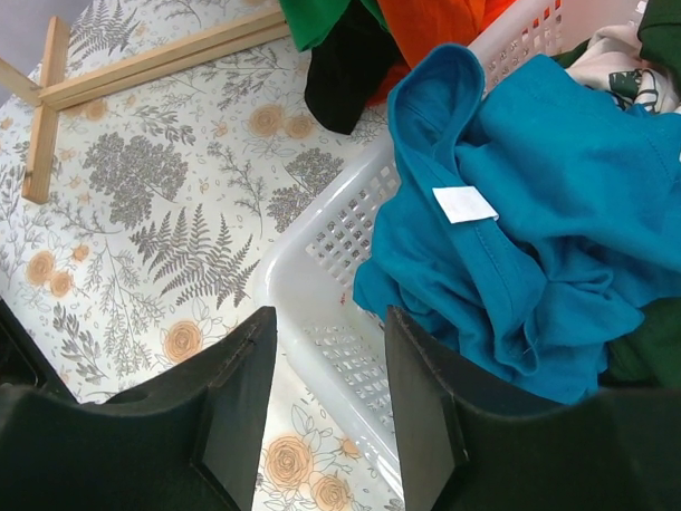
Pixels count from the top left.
Report the depth value at the basket at (x=346, y=229). Measure in centimeters. Return JSON.
=> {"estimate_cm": 30.6}
Along the optical axis, what's the offset from point (x=636, y=87) to point (x=396, y=59), in centimeters? Return JSON.
=> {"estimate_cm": 18.4}
Depth to point (x=403, y=163), please. Measure in centimeters. Return JSON.
=> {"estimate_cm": 24.8}
Determine whether point (x=639, y=329) or point (x=84, y=291) is closer to the camera. Return JSON.
=> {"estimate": "point (x=639, y=329)"}
What's the distance to point (x=552, y=63) from the camera position, in centimeters? Return JSON.
=> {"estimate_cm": 22.0}
